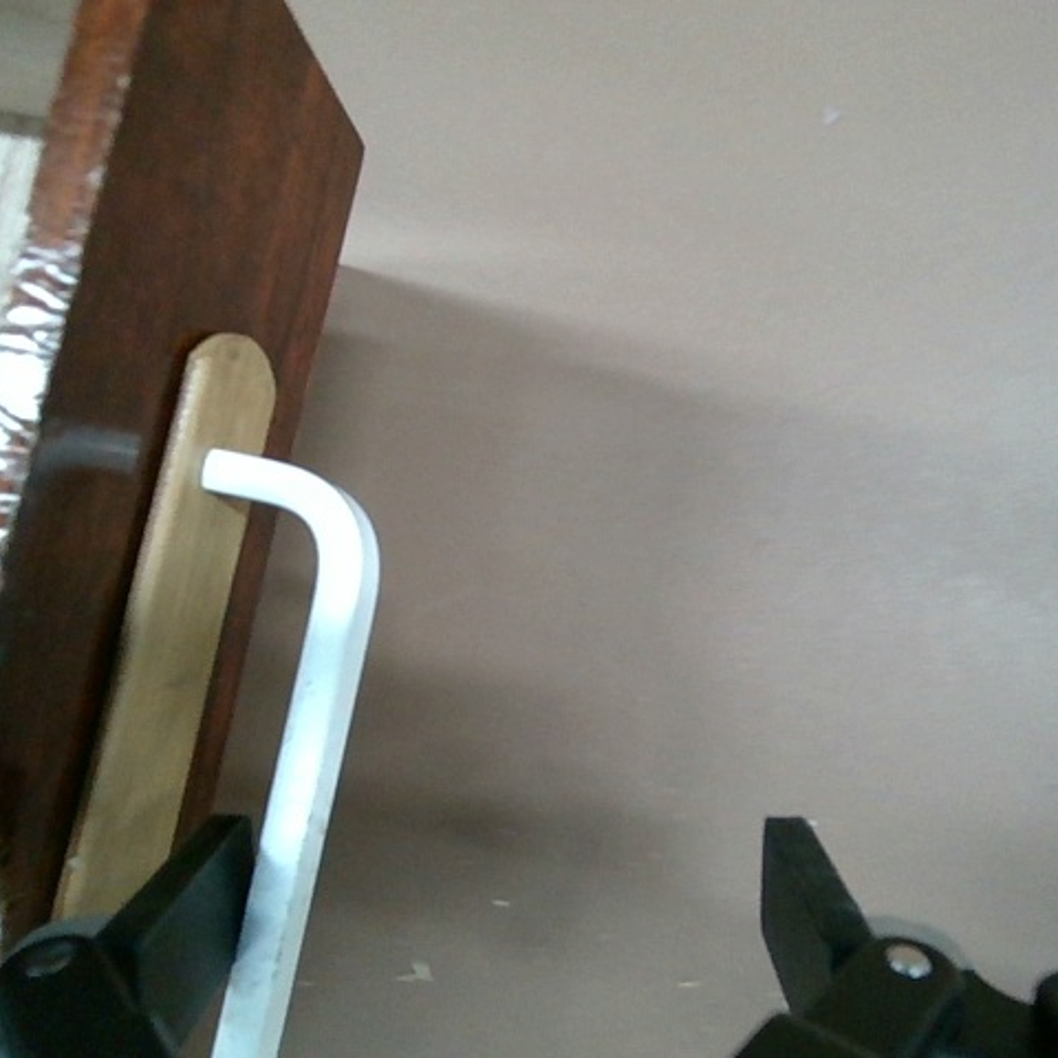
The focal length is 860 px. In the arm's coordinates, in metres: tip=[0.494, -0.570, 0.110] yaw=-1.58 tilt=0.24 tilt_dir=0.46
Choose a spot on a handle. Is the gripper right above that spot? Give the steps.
Handle: pixel (305, 730)
Spot straight below the gripper: (575, 772)
Offset right in the picture ≈ -0.030 m
Offset up in the picture ≈ 0.028 m
Picture right, in the arm's axes = (cos(yaw), sin(yaw)) = (cos(-1.58), sin(-1.58)) = (-0.009, -1.000)
Picture up, in the arm's axes = (-sin(yaw), cos(yaw)) = (1.000, -0.009)
Move = offset right × picture right + offset up × picture up = -0.030 × (-0.009, -1.000) + 0.028 × (1.000, -0.009) = (0.028, 0.030) m
New position = tip + move = (0.494, -0.570) + (0.028, 0.030) = (0.522, -0.540) m
Distance to move = √(0.028² + 0.030²) = 0.041 m
Lined up (within 0.02 m)? 0.041 ≥ 0.02, so no
